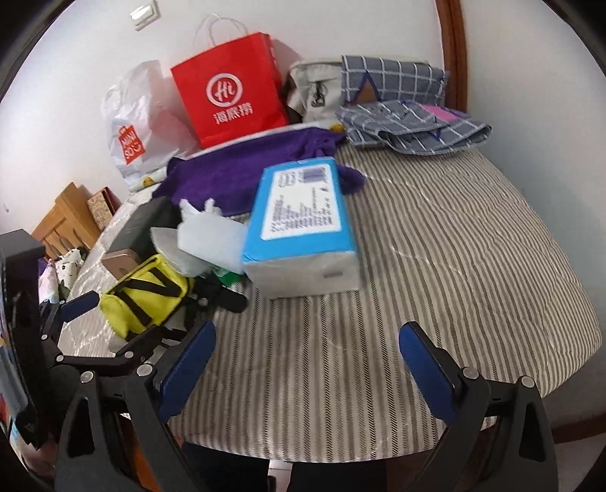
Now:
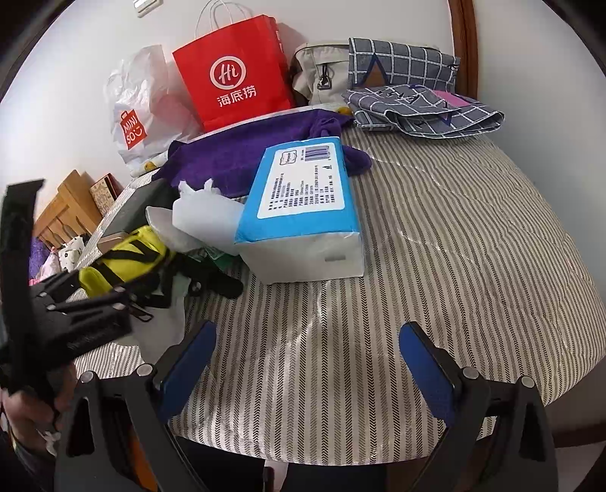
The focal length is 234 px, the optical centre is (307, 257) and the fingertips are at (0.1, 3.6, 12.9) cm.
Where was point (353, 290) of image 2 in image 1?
[350, 302]
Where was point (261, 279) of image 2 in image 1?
[264, 294]
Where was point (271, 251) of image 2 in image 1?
[274, 269]
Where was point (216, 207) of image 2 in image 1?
[221, 229]
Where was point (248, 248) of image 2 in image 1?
[253, 267]
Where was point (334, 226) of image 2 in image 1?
[332, 246]
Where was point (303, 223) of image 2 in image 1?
[304, 244]
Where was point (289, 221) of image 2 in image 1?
[291, 242]
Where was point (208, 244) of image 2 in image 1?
[214, 264]
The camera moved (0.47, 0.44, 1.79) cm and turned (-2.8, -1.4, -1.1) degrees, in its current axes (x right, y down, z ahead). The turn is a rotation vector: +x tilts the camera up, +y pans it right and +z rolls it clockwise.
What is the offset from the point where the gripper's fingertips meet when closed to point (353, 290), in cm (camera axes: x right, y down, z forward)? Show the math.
In image 1: (350, 302)
Lens distortion: small
With the camera's turn undone = (350, 302) rotated by (2.8, 1.4, 1.1) degrees = (355, 291)
Disparity in x = 355 - 353 = 2 px, too small to triangulate
Depth by eye ≈ 18.7 cm
Right of the camera = (x - centre x) × depth / focal length = (353 - 307) × 18.7 / 234 = 3.7 cm
Down from the camera = (y - centre y) × depth / focal length = (290 - 257) × 18.7 / 234 = 2.6 cm
From the fingertips = (right, down, depth) - fingertips = (3.7, 2.6, 18.7) - (0.1, 3.6, 12.9) = (3.6, -1.0, 5.8) cm
If I closed now, would that point be between the fingertips? no
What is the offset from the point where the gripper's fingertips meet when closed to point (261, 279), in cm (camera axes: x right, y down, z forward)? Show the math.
In image 1: (264, 294)
Lens distortion: small
With the camera's turn undone = (264, 294) rotated by (2.8, 1.4, 1.1) degrees = (270, 281)
Disparity in x = 270 - 261 = 9 px, too small to triangulate
Depth by eye ≈ 19.6 cm
Right of the camera ≈ -4.0 cm
Down from the camera ≈ 1.9 cm
From the fingertips = (right, down, depth) - fingertips = (-4.0, 1.9, 19.6) - (0.1, 3.6, 12.9) = (-4.1, -1.7, 6.7) cm
If I closed now, would that point be between the fingertips? no
